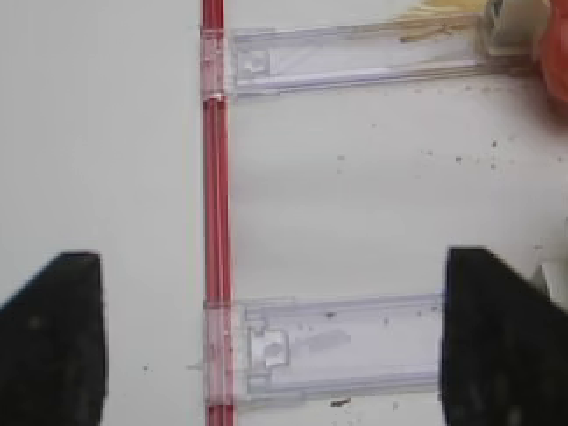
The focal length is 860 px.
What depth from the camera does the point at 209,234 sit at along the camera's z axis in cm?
36.4

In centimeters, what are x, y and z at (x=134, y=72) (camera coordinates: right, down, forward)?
(-7.2, -6.7, 40.5)

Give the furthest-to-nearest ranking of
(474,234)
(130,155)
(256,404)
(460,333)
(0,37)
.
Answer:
1. (0,37)
2. (130,155)
3. (474,234)
4. (256,404)
5. (460,333)

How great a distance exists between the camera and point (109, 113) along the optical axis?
39.5 centimetres

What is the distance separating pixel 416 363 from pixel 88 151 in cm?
17.0

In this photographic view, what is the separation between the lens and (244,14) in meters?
0.42

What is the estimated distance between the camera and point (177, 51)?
409 mm

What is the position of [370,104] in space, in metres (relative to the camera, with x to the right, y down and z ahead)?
(0.040, -0.049, 0.389)

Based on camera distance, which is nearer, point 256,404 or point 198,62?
point 256,404

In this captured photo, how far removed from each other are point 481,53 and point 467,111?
0.03m

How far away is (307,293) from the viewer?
1.148 feet

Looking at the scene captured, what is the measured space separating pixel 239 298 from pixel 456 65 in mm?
149

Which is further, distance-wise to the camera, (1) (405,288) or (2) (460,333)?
(1) (405,288)

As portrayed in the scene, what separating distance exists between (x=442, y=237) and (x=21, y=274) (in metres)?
0.17

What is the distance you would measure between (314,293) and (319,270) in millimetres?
10

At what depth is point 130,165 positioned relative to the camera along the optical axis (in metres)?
0.38

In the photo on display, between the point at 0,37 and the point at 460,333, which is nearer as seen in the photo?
the point at 460,333

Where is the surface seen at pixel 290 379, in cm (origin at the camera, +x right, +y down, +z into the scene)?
(0.2, 6.2, 33.6)

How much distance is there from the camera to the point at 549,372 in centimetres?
8.6

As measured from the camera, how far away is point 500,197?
1.193ft

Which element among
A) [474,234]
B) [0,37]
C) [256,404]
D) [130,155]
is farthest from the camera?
[0,37]

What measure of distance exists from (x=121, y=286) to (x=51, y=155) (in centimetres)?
7.4

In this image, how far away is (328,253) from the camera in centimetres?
35.7
